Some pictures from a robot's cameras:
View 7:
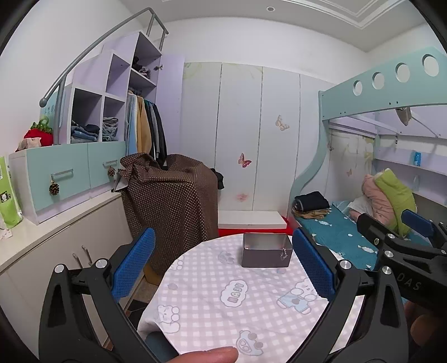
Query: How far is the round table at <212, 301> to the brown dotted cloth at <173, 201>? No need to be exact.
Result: about 0.6 meters
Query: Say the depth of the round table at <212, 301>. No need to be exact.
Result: about 0.3 meters
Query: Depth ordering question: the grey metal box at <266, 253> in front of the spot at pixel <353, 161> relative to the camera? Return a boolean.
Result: true
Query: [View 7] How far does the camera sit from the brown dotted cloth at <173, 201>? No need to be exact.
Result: about 0.9 meters
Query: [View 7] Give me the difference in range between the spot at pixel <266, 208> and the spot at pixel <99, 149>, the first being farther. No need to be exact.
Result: about 0.9 meters
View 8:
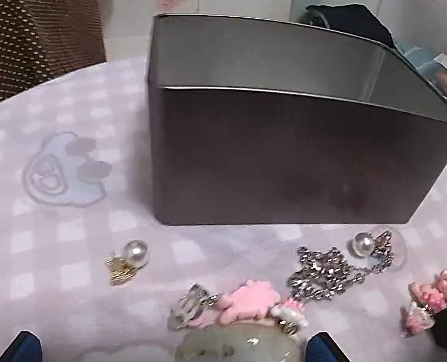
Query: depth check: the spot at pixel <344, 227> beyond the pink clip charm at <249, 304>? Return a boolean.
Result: true
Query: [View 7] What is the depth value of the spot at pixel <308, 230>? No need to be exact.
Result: about 1.2 meters
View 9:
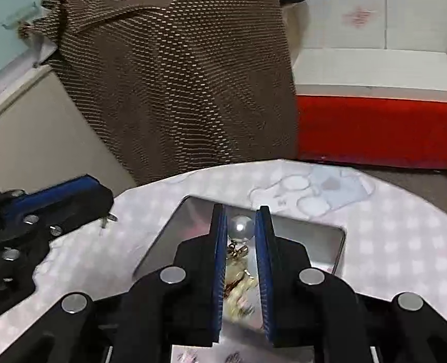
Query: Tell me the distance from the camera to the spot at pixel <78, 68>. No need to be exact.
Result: about 0.8 meters
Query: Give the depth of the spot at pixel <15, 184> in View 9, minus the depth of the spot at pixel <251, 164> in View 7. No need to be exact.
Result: -0.9 meters
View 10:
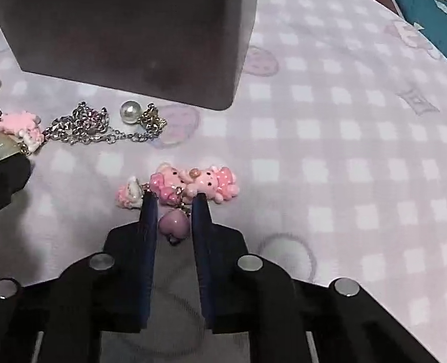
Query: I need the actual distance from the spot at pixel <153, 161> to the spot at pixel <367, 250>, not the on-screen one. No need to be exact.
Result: about 0.1 meters
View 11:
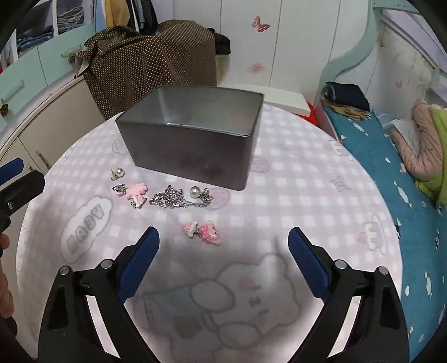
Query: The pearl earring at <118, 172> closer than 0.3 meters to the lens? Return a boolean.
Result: true
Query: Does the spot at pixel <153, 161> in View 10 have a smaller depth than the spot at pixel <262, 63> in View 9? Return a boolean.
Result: true
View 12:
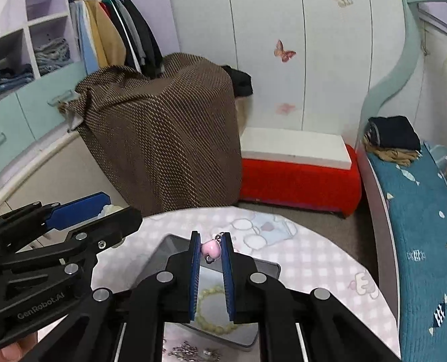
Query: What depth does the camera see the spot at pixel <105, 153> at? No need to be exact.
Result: about 0.8 meters
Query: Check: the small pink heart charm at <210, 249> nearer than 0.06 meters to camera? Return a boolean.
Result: false
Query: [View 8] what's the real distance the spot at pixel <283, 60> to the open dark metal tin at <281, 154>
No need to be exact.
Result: about 0.1 meters
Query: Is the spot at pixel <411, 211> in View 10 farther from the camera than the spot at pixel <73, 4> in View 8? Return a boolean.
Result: false
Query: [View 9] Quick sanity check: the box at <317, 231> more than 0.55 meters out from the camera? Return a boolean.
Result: false
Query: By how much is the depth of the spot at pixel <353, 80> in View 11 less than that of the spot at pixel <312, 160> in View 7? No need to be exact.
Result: 0.7 meters
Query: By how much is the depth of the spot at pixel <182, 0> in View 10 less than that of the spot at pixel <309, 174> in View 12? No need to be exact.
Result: 0.9 meters
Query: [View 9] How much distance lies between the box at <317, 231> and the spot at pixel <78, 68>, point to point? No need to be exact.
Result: about 0.8 meters
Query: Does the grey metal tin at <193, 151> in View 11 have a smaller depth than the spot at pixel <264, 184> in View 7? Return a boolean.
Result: true
